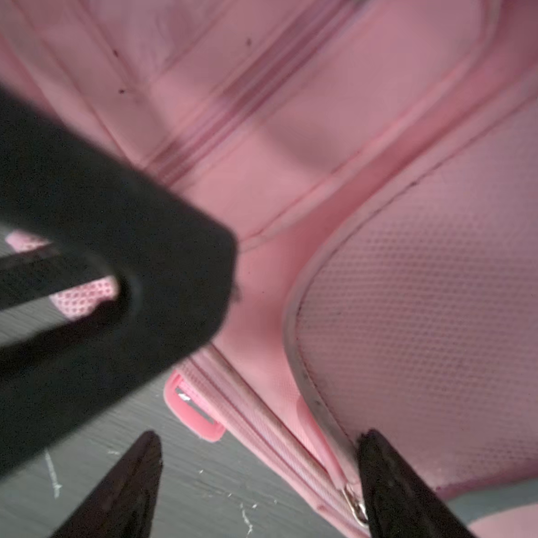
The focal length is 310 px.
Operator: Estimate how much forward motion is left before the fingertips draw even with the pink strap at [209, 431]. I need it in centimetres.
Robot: 6.9
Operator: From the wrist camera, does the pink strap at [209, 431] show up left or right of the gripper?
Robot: left
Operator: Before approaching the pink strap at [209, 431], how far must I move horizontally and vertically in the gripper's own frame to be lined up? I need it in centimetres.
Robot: left by 4.4, down by 8.5
